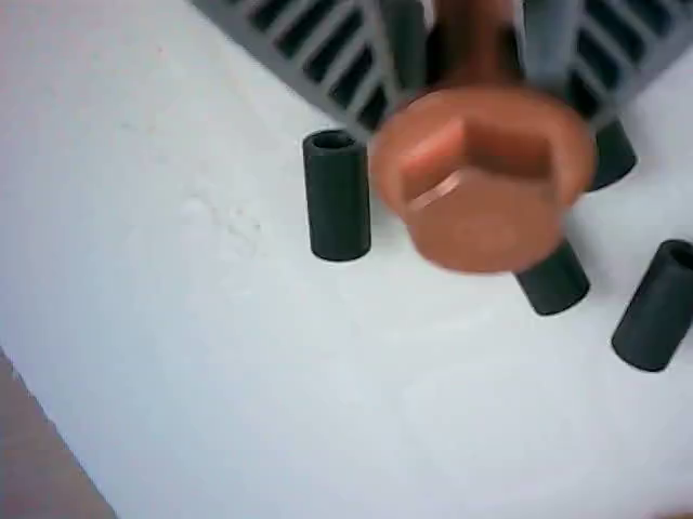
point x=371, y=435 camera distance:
23 cm
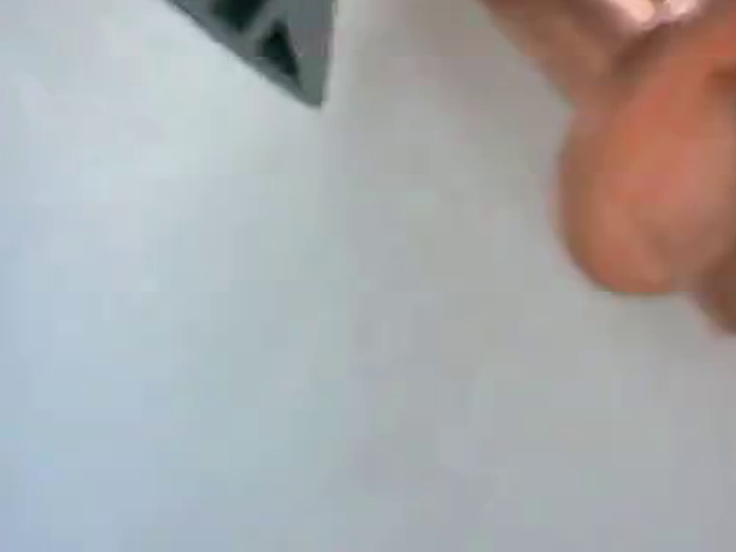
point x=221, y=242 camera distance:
11 cm
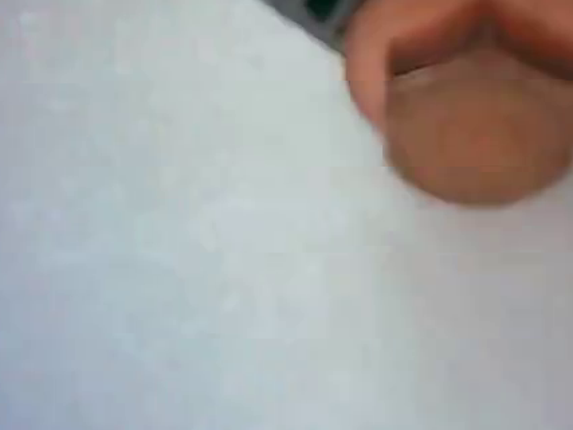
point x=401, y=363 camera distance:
15 cm
